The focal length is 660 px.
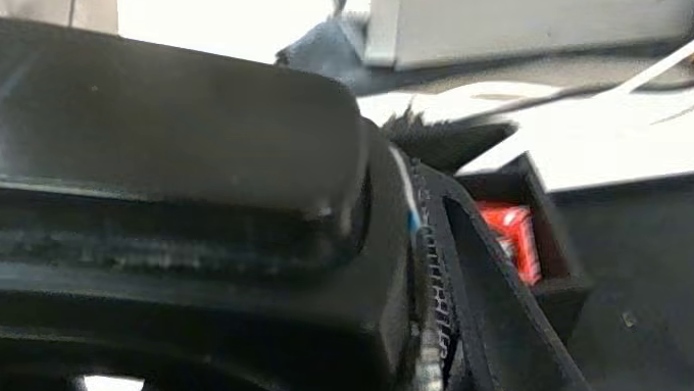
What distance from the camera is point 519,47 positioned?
64.4 centimetres

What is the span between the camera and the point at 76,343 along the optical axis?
55mm

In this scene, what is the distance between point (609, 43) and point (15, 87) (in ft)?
2.25

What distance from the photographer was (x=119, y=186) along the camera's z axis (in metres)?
0.05

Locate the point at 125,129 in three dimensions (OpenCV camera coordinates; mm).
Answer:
(-21, -6, 61)

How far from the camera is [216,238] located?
0.184 ft

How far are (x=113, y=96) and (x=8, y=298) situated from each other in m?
0.02

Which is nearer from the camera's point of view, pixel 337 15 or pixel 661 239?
pixel 661 239

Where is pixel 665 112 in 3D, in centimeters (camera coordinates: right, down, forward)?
(27.2, -7.0, 59.1)

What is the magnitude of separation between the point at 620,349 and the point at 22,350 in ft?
1.30

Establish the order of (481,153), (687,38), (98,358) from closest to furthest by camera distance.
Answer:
(98,358), (481,153), (687,38)

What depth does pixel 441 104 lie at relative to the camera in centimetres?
57.5

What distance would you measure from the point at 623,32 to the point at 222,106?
67.4 cm

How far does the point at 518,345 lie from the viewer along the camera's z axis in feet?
0.27

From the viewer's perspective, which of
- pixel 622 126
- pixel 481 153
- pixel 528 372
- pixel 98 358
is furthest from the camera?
pixel 622 126

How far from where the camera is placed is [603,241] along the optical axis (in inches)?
18.30

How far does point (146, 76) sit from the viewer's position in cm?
7.0

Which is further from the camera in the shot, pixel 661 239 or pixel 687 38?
pixel 687 38

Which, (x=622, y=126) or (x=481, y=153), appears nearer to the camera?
(x=481, y=153)

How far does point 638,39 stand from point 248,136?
27.26 inches

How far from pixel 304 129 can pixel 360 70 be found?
55.6 cm

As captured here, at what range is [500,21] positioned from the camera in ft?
2.03

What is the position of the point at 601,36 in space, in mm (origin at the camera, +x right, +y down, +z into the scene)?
(243, -152, 661)
